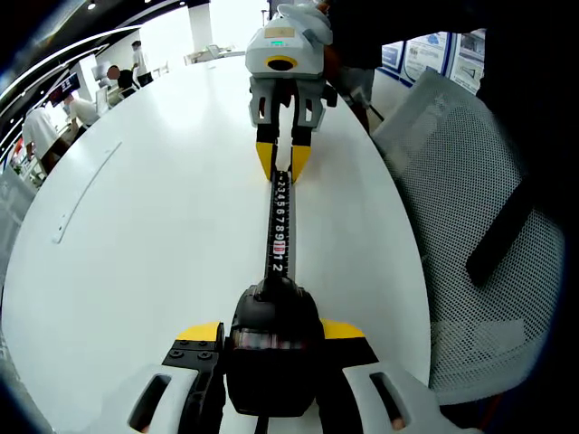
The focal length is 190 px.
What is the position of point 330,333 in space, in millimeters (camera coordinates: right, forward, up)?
(25, 85, -53)

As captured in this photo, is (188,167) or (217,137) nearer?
(188,167)

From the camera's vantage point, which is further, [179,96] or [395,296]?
[179,96]

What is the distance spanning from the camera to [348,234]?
0.198m

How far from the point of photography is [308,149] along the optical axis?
0.201 meters

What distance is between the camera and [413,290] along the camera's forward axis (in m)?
0.162

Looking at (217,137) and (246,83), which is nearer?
(217,137)

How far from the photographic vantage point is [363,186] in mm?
237

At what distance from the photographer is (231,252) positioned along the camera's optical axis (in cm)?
18.4

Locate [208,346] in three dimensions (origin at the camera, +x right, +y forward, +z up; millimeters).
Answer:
(-34, 74, -56)

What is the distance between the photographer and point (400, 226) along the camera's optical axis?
0.204 m

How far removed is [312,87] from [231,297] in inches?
9.08

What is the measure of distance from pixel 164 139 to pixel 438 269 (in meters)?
0.511

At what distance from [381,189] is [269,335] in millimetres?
240

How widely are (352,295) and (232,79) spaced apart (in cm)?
79.0

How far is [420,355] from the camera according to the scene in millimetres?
123

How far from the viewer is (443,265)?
17.1cm

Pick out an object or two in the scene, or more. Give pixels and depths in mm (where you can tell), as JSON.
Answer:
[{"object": "black tape measure case", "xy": [273, 347], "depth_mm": 67}, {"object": "blade", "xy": [281, 221], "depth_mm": 199}, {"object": "mesh chair", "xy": [469, 250]}]
